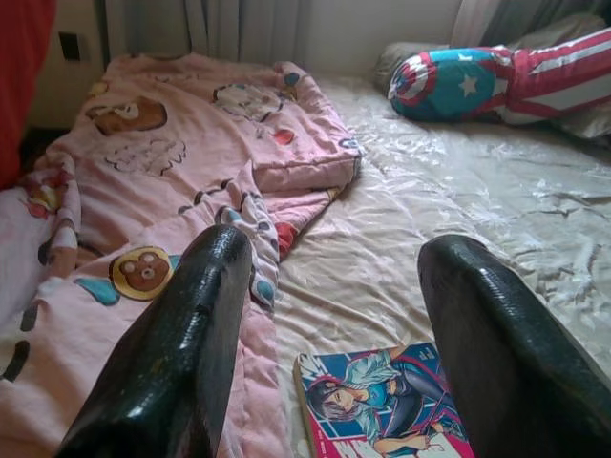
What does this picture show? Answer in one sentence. It shows a gripper's two black fingers above a bed that holds a colorful illustrated book, a pink cartoon-print blanket and a stars-and-stripes bolster.
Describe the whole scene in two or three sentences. A bed with a pale, wrinkled sheet fills most of the view, with a pink cartoon-print blanket bunched up on the left and a long bolster with stars and stripes at the upper right. A book or comic with an illustrated figure on its cover lies on the sheet near the bottom. Two dark gripper fingers extend into the view, and curtains hang in the background.
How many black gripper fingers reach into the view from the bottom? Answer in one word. Two
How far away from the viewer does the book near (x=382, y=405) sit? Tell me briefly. Approximately 0.420 meters.
